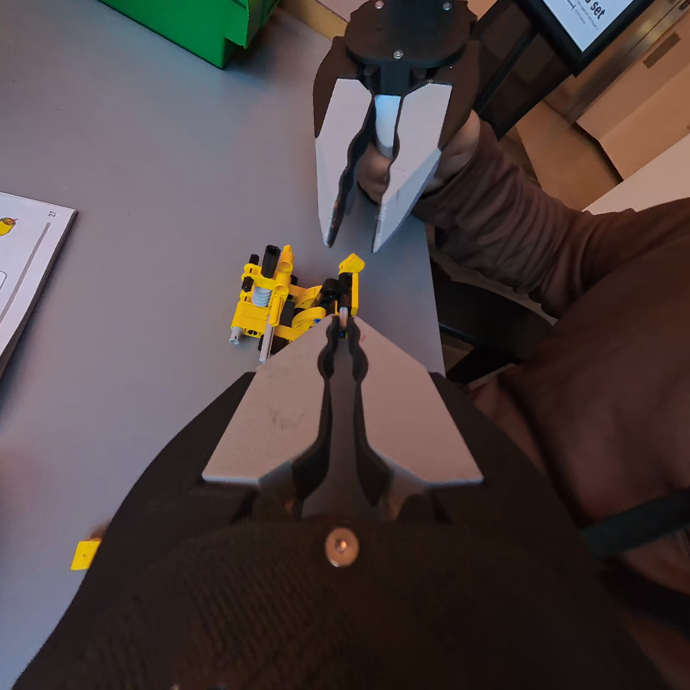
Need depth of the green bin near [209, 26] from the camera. 9.1 inches
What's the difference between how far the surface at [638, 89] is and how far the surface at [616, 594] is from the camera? 147.5 inches
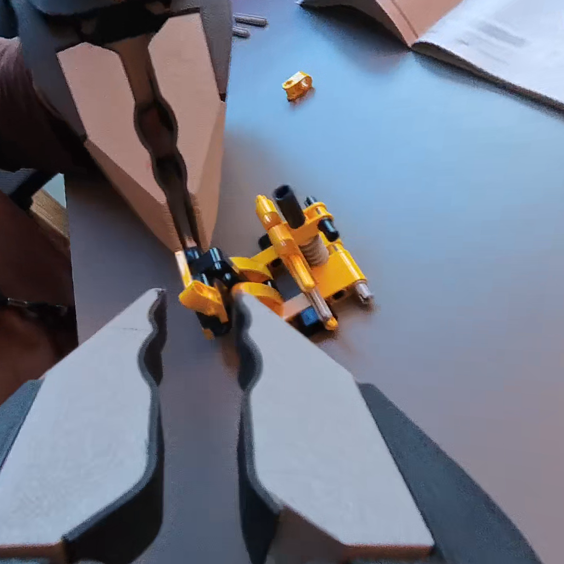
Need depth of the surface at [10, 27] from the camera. 45.4 inches
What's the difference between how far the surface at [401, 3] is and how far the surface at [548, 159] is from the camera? 2.6 inches
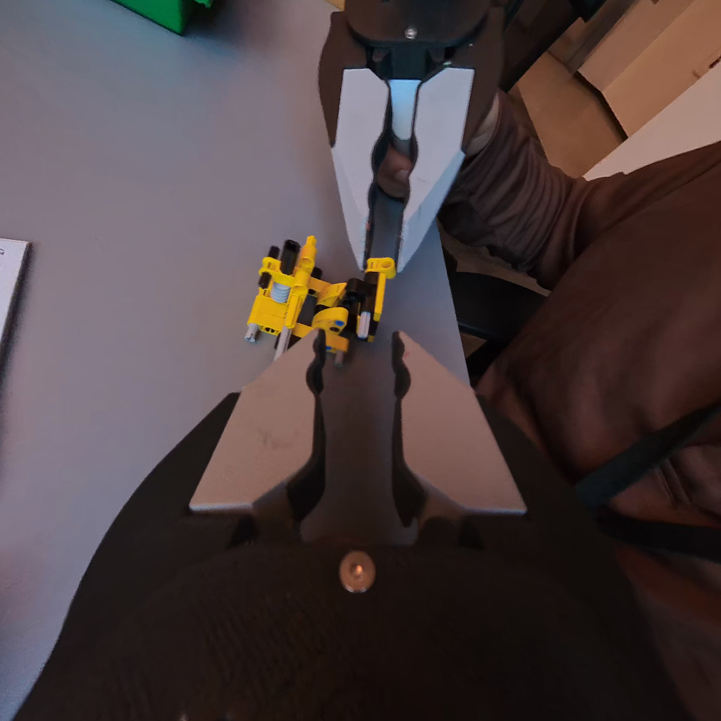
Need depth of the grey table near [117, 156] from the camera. 6.5 inches
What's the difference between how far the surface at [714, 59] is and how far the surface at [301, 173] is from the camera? 114.1 inches
